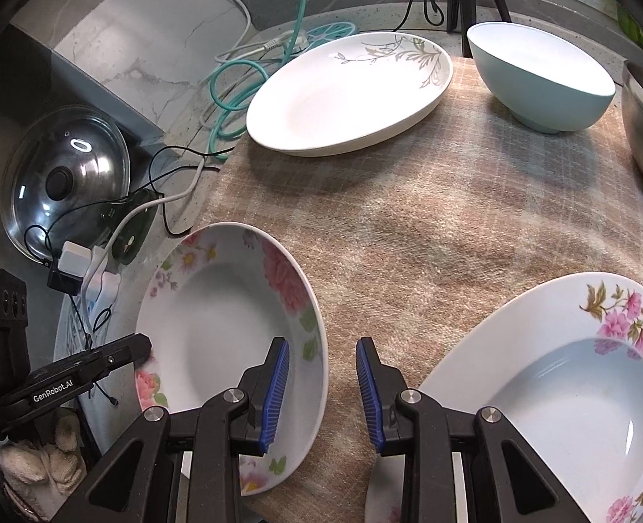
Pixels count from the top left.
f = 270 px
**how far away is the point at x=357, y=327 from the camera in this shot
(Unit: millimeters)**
145 millimeters

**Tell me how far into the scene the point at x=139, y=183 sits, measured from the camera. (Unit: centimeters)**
44.0 centimeters

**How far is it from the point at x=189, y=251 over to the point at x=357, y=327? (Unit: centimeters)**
13.3 centimeters

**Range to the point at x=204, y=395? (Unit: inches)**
6.5 inches

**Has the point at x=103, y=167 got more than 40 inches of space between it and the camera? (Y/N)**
N

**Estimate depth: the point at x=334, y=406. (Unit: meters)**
0.134 meters

